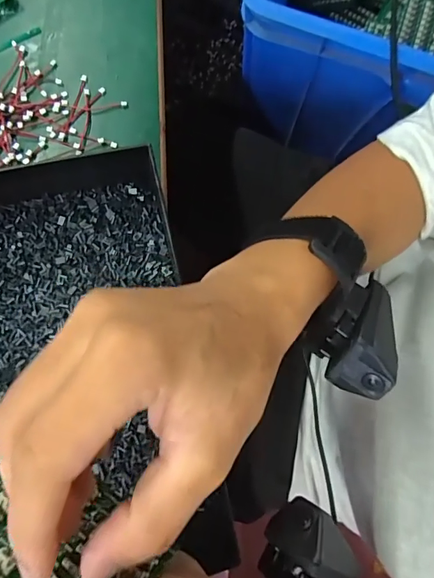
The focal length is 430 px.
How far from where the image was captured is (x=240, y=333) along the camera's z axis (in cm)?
16.4

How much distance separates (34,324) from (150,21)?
261 millimetres

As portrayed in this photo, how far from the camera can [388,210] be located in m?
0.262

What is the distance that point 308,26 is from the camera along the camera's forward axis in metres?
0.372

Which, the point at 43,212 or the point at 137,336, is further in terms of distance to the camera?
the point at 43,212

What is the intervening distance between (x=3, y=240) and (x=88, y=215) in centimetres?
5.7

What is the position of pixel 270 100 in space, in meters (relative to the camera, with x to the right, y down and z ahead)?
(0.076, -0.272, 0.576)

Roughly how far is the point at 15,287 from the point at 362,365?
215 mm

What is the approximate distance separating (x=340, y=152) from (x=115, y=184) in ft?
1.484

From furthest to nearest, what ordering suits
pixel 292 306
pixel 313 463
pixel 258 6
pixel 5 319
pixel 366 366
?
1. pixel 313 463
2. pixel 258 6
3. pixel 5 319
4. pixel 366 366
5. pixel 292 306

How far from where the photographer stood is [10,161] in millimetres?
320

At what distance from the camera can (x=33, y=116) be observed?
325mm

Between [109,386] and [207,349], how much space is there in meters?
0.035

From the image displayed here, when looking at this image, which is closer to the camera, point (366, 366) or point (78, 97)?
point (366, 366)

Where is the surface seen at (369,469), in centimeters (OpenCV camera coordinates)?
(11.6, 13.3, 35.3)

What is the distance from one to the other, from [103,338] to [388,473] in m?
0.286

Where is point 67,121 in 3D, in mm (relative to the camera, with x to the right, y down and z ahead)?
(-121, -137, 328)

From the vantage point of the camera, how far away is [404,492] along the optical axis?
0.322 meters

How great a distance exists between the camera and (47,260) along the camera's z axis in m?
0.285

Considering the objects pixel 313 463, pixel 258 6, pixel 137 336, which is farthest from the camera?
pixel 313 463

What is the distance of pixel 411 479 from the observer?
32.2 cm

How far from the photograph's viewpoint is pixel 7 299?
0.280 meters

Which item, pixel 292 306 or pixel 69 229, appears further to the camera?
pixel 69 229
